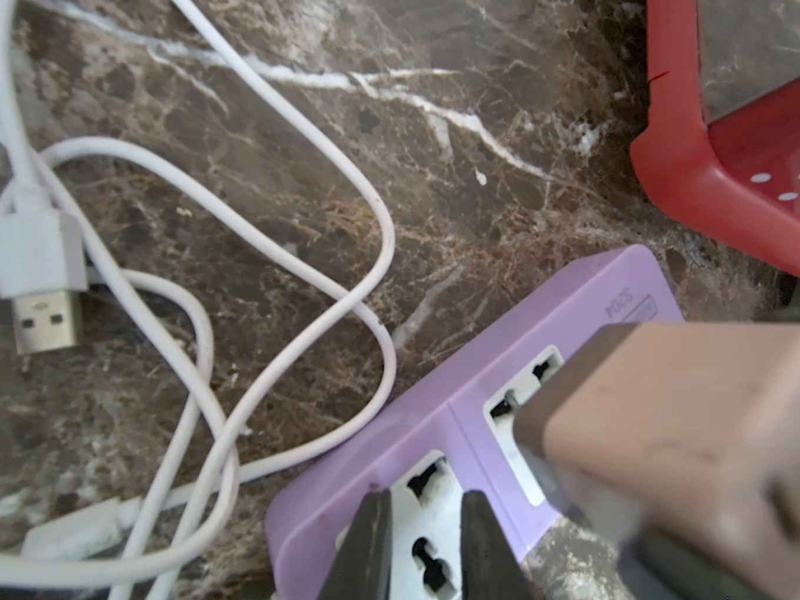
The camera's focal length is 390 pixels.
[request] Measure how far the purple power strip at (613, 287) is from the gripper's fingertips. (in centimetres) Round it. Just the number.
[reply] 9
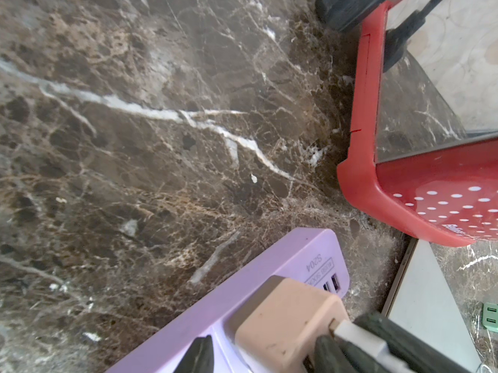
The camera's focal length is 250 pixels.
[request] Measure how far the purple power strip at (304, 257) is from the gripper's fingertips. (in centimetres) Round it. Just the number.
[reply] 7
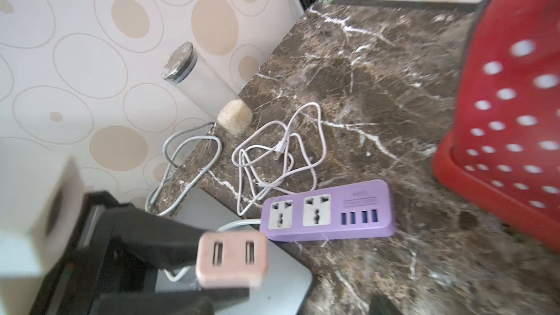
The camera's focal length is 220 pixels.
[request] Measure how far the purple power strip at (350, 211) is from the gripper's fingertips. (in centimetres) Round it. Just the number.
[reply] 15
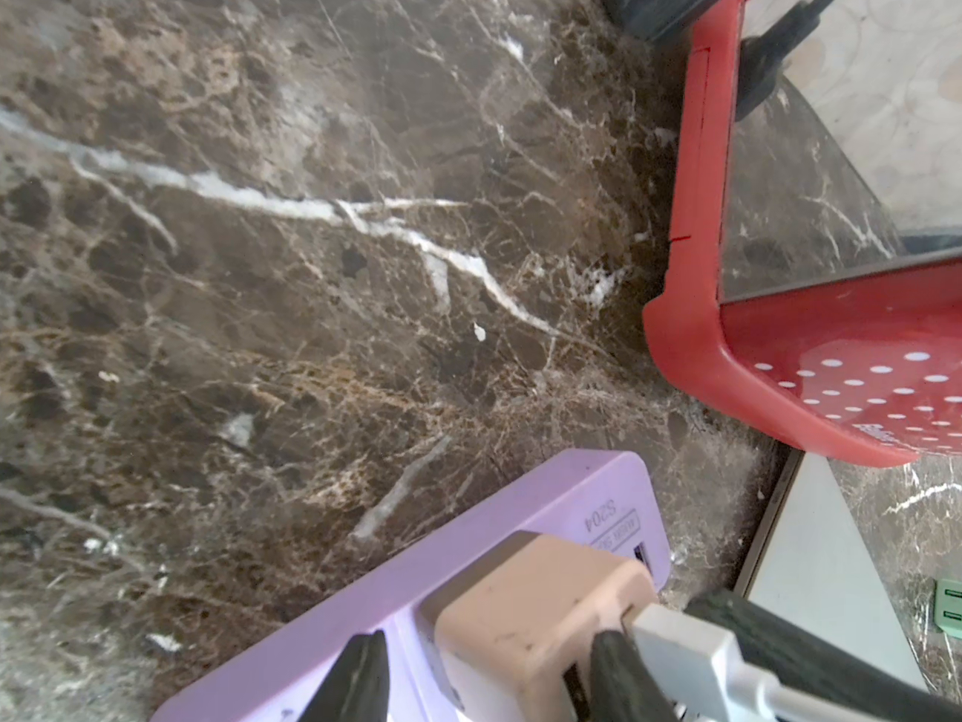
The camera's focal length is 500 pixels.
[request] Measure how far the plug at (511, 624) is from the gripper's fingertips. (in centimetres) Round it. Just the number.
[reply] 1
